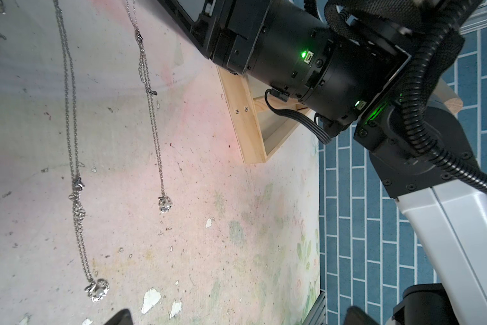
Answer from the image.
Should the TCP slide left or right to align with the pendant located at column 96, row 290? Left, judging by the image.
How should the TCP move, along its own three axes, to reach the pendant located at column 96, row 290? Move 0.109 m to the left, 0.052 m down and 0.053 m forward.
